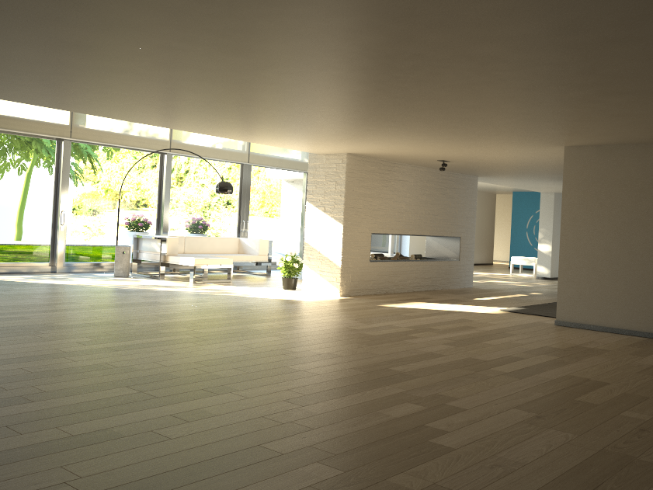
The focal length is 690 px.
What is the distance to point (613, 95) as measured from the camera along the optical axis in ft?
15.6

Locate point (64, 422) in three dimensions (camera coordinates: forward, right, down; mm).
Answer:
(3142, -1190, 805)

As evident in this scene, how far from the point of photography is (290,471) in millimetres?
2686

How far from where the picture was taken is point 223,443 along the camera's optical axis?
9.79 feet

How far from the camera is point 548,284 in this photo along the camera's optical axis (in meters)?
14.0

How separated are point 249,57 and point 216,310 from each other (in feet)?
12.2

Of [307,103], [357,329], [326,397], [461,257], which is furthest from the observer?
[461,257]

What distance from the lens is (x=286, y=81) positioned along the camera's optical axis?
4817 mm

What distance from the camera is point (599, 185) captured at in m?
7.26

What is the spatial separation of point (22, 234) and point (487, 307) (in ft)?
22.4

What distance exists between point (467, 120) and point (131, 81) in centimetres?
290

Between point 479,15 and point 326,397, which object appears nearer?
point 479,15

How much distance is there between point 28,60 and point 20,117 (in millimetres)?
5902

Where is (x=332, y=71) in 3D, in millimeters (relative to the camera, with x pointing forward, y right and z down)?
(4406, 40, -1123)

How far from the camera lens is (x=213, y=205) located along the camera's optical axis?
12862 millimetres

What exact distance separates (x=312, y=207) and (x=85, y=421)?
6688mm

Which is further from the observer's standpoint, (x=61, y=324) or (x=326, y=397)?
(x=61, y=324)

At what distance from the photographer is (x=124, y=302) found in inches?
297

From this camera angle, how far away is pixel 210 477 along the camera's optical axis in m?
2.58

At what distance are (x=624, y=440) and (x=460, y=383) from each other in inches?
47.7

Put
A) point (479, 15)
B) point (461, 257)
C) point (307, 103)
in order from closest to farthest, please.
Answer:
1. point (479, 15)
2. point (307, 103)
3. point (461, 257)

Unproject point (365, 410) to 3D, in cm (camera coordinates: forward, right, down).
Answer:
(364, 20, 86)

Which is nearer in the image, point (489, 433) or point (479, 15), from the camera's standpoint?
point (479, 15)
